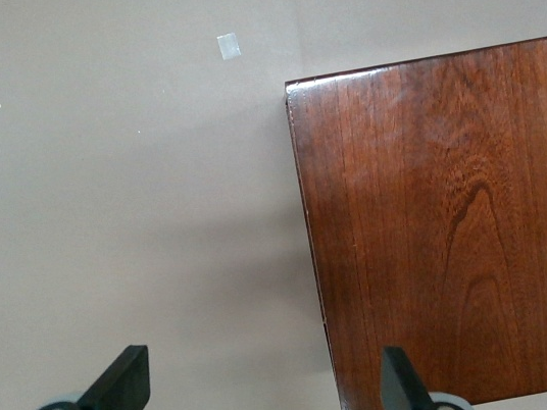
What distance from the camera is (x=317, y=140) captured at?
13.26 inches

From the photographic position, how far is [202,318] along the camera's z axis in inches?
23.24

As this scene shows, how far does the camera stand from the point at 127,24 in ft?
1.67

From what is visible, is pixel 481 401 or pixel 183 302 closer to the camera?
pixel 481 401

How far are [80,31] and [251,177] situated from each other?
0.939ft

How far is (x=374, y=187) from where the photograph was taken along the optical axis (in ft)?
1.13

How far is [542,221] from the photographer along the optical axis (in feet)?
1.15

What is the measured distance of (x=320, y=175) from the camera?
343 mm

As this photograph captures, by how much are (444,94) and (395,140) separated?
0.182 feet

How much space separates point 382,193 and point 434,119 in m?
0.08

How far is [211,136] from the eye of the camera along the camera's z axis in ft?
1.76

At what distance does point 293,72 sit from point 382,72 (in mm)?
215

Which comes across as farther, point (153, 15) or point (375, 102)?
point (153, 15)

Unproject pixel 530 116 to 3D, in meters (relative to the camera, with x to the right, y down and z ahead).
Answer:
(0.222, -0.077, 0.331)

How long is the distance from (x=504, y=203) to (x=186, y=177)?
0.39m

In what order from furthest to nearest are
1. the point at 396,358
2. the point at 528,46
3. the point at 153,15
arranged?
the point at 153,15
the point at 528,46
the point at 396,358

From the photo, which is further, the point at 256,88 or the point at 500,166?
the point at 256,88

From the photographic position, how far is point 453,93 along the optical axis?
1.074ft

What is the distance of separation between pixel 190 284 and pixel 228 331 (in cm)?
9.3

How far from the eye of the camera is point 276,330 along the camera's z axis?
59.5 cm

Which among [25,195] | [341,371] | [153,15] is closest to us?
[341,371]

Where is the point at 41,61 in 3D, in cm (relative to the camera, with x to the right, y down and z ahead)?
(-29.9, -18.5, 51.9)

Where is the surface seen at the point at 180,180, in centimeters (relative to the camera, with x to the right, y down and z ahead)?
(-12.8, -3.4, 54.9)
